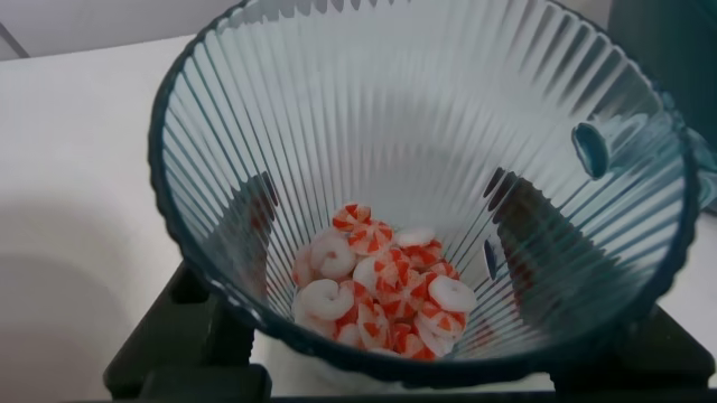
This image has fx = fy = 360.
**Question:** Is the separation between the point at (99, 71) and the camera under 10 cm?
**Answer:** Nope.

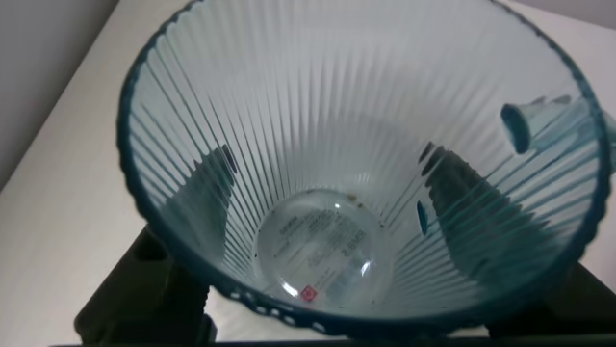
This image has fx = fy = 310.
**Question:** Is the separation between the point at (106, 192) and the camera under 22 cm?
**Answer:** Yep.

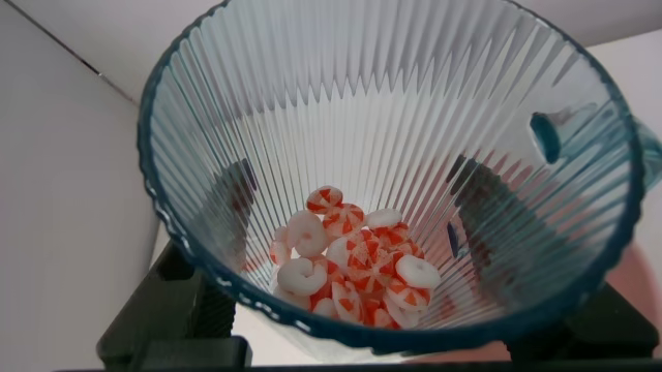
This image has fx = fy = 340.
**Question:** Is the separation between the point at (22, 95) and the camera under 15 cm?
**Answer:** Nope.

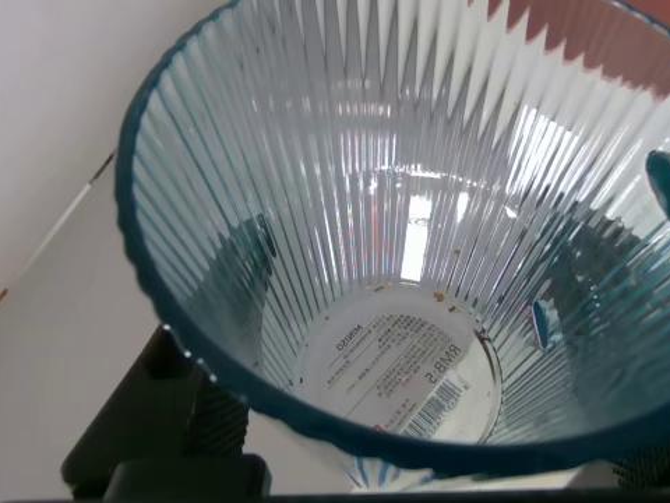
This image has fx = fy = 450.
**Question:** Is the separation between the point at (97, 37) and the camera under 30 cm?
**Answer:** Nope.

